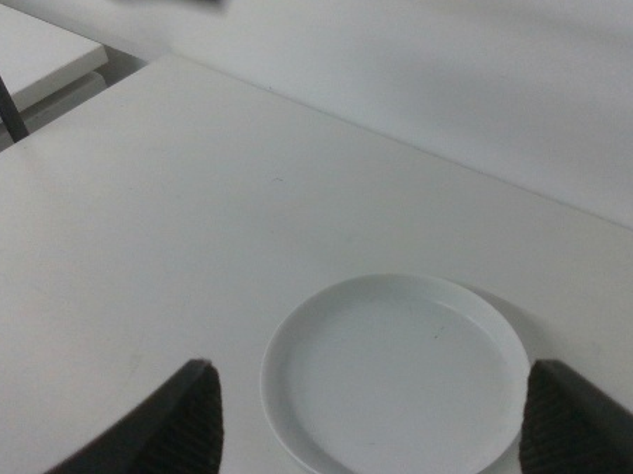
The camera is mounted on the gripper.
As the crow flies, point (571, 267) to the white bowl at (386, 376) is 18.3 cm.
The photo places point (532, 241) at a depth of 53.7 cm.
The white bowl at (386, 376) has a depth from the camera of 45.8 cm.
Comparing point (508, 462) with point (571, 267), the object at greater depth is point (571, 267).
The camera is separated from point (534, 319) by 48.2 cm.
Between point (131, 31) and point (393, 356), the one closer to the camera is point (393, 356).
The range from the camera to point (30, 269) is 57.7 cm.
